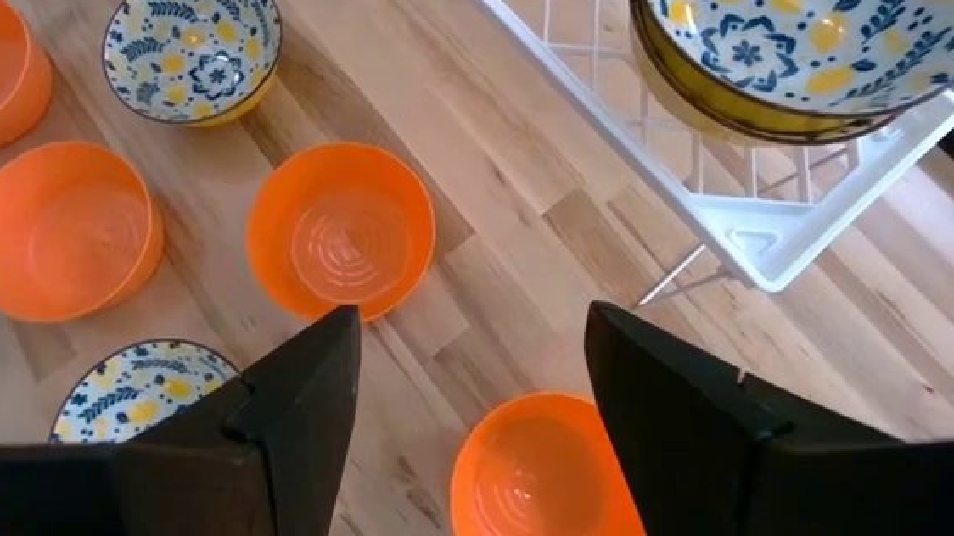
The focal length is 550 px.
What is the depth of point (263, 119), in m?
0.422
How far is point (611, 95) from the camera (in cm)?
42.7
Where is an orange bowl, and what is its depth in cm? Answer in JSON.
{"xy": [340, 224], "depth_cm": 39.6}
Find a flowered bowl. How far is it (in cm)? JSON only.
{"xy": [148, 382], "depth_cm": 35.1}
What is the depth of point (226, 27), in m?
0.419
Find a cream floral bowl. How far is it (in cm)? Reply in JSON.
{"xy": [808, 11], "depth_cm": 23.8}
